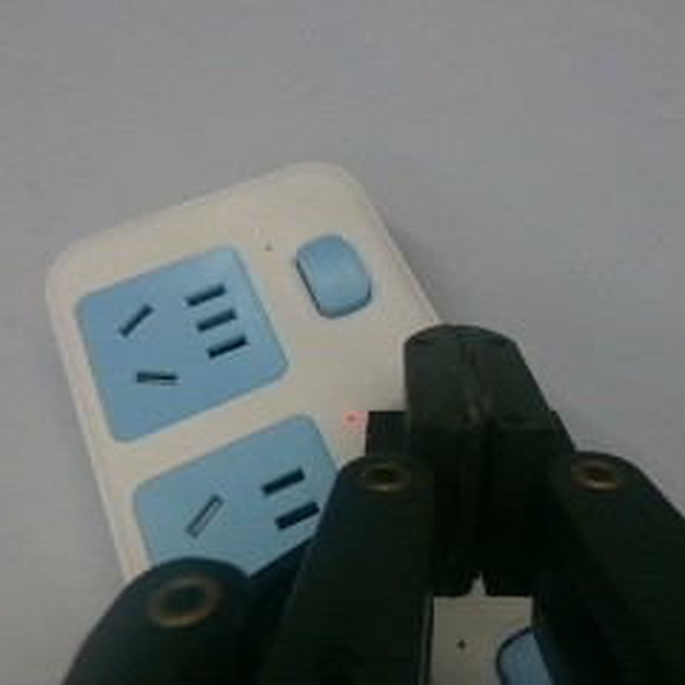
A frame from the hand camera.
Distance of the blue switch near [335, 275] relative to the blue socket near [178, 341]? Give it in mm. 33mm
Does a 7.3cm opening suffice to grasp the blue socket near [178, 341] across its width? yep
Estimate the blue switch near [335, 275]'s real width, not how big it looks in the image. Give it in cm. 1.2cm
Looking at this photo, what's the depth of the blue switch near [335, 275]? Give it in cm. 12.7cm
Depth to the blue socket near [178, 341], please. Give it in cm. 12.1cm
